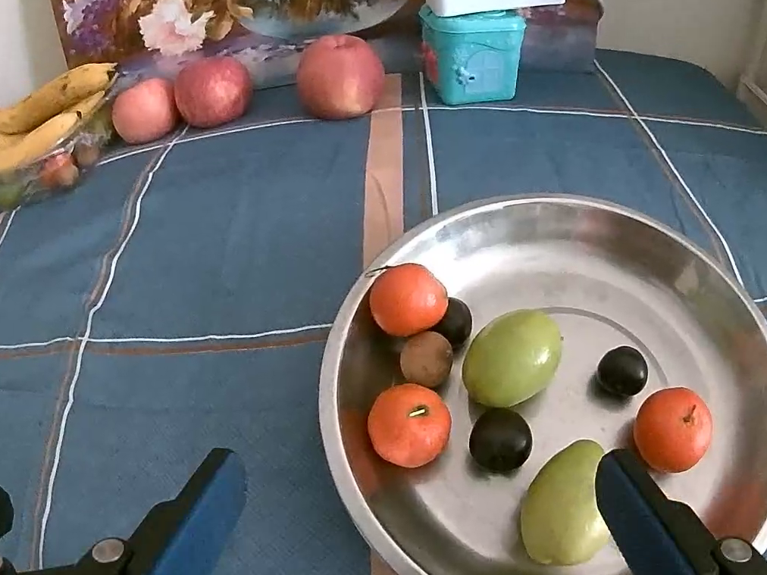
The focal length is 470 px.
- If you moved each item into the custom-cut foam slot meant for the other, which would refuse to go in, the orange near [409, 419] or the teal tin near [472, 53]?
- The teal tin.
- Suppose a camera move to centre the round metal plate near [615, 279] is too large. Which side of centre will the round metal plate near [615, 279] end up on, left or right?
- Left.
